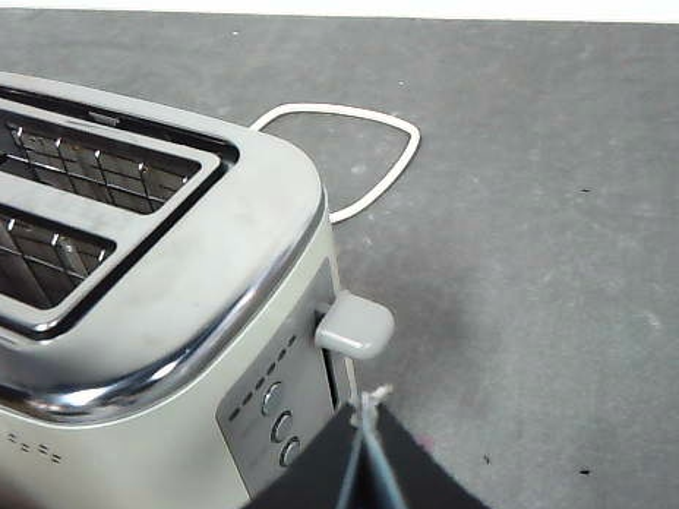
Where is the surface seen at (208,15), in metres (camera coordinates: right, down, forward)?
(-0.153, -0.280, 0.803)

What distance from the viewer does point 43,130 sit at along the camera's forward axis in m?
0.327

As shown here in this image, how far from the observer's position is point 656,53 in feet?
2.125

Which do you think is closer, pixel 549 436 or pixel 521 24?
pixel 549 436

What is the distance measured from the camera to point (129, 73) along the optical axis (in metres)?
0.722

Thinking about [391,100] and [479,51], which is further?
[479,51]

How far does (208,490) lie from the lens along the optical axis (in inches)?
9.87

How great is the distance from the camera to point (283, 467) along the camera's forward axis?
29.0cm

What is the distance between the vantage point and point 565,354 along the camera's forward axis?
41.0 cm

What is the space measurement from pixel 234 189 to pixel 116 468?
11.2 cm

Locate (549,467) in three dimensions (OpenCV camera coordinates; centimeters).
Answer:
(11.7, 11.9, 35.8)

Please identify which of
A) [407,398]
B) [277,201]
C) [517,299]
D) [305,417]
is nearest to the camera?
[277,201]

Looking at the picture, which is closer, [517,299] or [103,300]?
[103,300]

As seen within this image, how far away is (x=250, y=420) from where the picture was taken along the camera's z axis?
9.98 inches

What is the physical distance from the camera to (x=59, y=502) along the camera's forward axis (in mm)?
280

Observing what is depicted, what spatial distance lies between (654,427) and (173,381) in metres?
0.286

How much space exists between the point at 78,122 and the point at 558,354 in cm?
30.3

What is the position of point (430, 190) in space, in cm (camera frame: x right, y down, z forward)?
(7.5, -5.2, 53.8)

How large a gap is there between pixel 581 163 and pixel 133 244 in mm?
409

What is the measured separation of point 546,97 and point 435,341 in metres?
0.305

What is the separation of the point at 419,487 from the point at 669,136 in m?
0.550

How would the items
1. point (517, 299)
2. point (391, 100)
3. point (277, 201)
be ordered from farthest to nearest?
1. point (391, 100)
2. point (517, 299)
3. point (277, 201)

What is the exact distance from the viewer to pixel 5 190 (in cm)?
28.1
